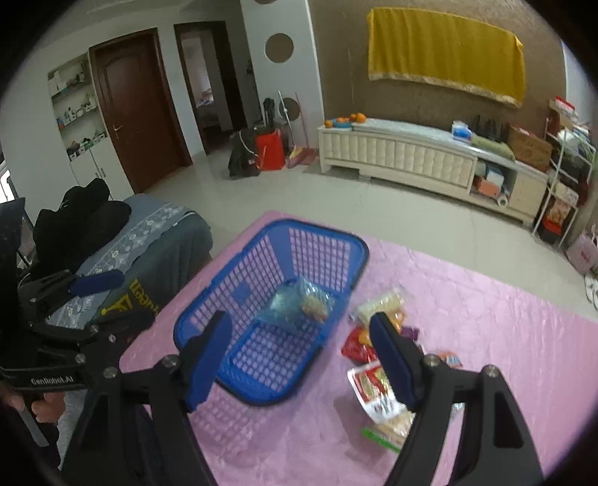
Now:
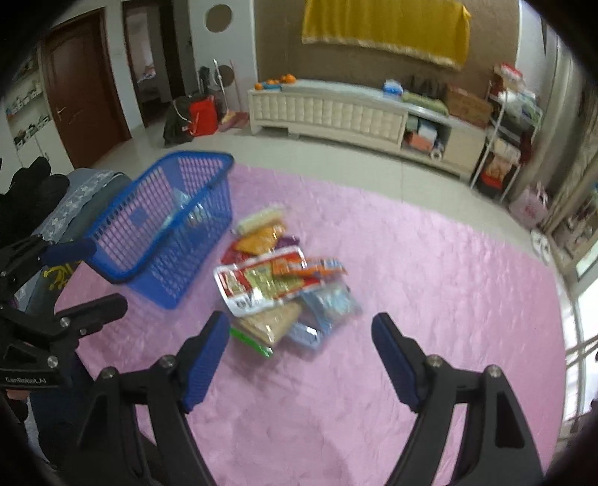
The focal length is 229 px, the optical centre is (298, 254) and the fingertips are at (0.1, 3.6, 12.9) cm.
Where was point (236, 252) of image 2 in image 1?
[359, 345]
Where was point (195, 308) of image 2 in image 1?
[316, 402]
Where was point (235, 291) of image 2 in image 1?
[371, 395]
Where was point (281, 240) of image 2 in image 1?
[403, 331]
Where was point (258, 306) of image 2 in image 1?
[393, 410]
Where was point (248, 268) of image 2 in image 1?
[379, 368]
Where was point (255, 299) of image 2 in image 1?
[390, 402]
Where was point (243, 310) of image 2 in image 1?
[381, 416]
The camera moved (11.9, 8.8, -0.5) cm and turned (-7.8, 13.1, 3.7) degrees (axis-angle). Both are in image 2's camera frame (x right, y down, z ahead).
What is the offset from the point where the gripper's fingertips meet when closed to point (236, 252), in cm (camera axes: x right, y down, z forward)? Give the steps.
Same point in image 1: (359, 345)
Lens distortion: too large to triangulate
Estimated depth ≈ 34.9 cm
Right of the camera ≈ -9.7 cm
Down from the camera ≈ -0.3 cm
Offset = (right, down, depth) - fingertips = (-9.7, -0.3, 34.9) - (0.1, 3.6, 12.9) = (-9.8, -3.9, 22.0) cm
Between the fingers? no
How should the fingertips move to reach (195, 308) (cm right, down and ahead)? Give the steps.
Same point in image 1: (316, 402)
Lens distortion: too large to triangulate
Estimated depth ≈ 29.6 cm
Right of the camera ≈ -14.6 cm
Down from the camera ≈ 7.6 cm
Offset = (right, down, depth) - fingertips = (-14.6, 7.6, 29.6) - (0.1, 3.6, 12.9) = (-14.7, 4.0, 16.7) cm
Between the fingers? no
